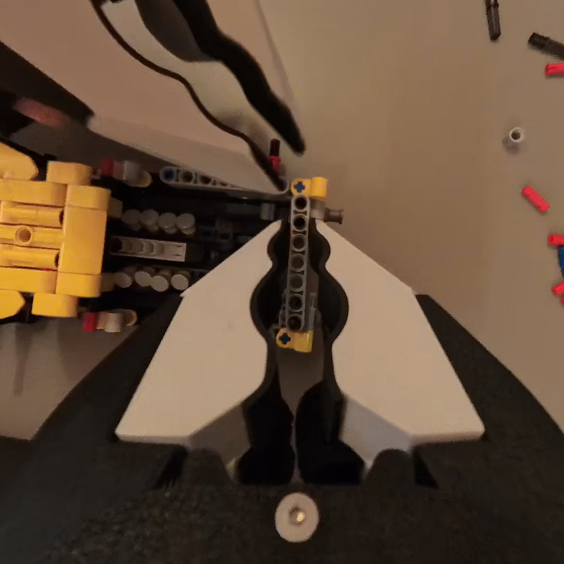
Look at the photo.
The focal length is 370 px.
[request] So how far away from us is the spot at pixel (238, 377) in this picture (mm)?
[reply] 76
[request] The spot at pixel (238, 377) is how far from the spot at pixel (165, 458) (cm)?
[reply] 1.9
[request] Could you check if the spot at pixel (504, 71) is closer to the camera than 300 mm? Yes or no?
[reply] yes
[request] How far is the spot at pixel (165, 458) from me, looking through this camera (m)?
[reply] 0.063
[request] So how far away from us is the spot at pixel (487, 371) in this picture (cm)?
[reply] 7.3
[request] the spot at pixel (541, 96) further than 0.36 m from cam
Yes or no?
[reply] no
